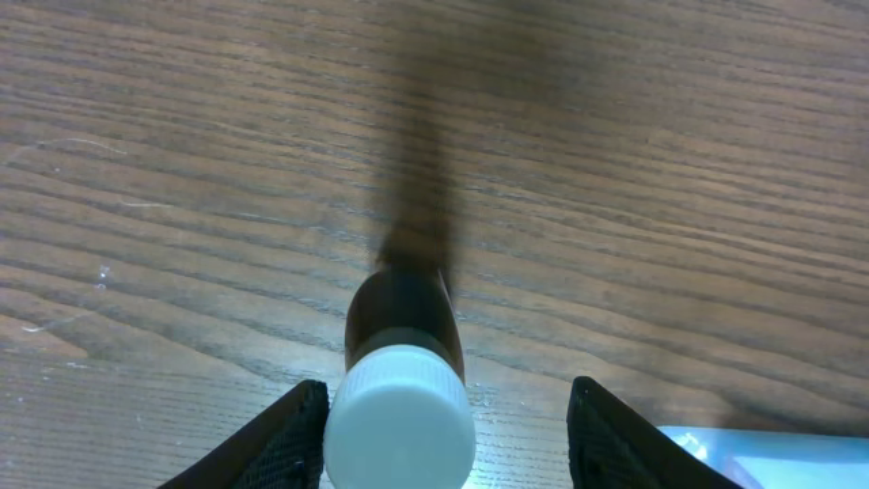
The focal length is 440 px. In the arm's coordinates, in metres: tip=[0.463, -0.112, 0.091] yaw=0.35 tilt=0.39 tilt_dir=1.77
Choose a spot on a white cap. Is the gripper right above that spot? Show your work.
White cap: at (399, 442)
Going straight down, the gripper lands at: (434, 401)
Error right in the image ≈ -0.007 m
Error up in the image ≈ -0.002 m
Image right, in the arm's axes = (cos(yaw), sin(yaw)) = (cos(0.35), sin(0.35)) = (0.939, 0.343)
Image up, in the arm's axes = (-sin(yaw), cos(yaw)) = (-0.343, 0.939)
Move = error right * image right + error up * image up = -0.007 * (0.939, 0.343) + (-0.002) * (-0.343, 0.939) = (-0.006, -0.004) m
Goal = tip + move = (0.463, -0.112) + (-0.006, -0.004) = (0.457, -0.116) m
Distance to move = sqrt((-0.006)^2 + (-0.004)^2) = 0.007 m
Lined up (within 0.02 m)? 0.007 < 0.02, so yes
